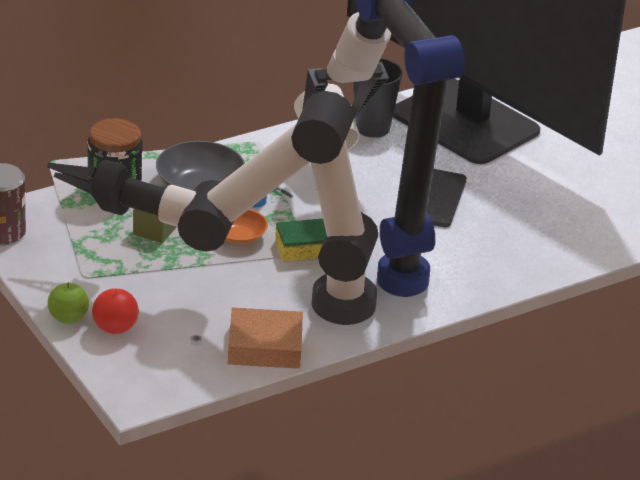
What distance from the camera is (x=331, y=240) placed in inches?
139.94

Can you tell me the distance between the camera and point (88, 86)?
5653 millimetres

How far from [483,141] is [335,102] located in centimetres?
61.8

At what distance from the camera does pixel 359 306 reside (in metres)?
3.61

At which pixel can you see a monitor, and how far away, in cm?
[523,71], 395.0 cm

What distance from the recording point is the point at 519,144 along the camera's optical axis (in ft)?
13.30

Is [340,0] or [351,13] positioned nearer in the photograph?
[351,13]

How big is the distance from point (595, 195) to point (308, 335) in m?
0.62

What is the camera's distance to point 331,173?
11.481 ft

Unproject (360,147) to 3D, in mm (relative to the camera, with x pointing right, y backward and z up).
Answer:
(68, -4027, 155)

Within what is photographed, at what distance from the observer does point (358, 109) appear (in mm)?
3904

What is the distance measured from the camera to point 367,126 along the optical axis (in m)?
4.04

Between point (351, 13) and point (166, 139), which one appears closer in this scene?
point (351, 13)

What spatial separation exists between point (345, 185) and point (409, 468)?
1.22 meters

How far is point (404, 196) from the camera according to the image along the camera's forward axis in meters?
3.60

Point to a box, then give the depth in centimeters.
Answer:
[265, 338], 353.6 centimeters

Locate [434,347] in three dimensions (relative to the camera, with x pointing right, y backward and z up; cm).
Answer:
(23.4, -492.3, -22.0)

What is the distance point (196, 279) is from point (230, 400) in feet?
0.93
